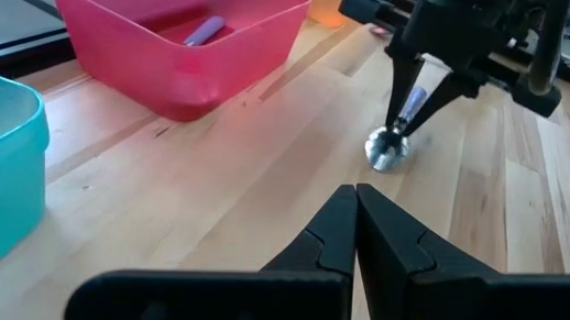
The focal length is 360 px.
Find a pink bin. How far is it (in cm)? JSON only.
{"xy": [133, 6], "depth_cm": 31.5}
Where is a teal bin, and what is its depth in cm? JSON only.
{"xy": [7, 149], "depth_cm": 13.7}
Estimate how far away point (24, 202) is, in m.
0.162
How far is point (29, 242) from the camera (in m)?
0.168
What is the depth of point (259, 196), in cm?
23.0
